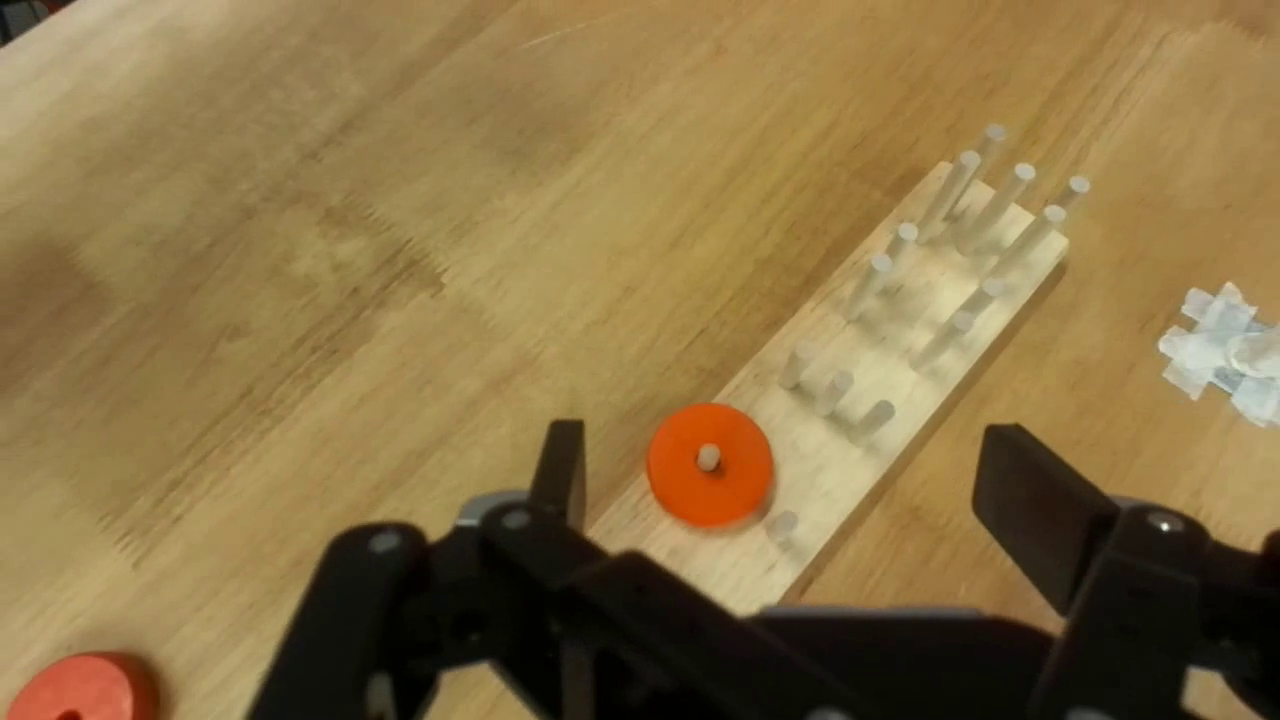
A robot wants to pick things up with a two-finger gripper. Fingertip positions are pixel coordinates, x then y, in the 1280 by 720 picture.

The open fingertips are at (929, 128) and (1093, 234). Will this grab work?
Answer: No

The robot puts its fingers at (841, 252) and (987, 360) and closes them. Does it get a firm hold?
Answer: Yes

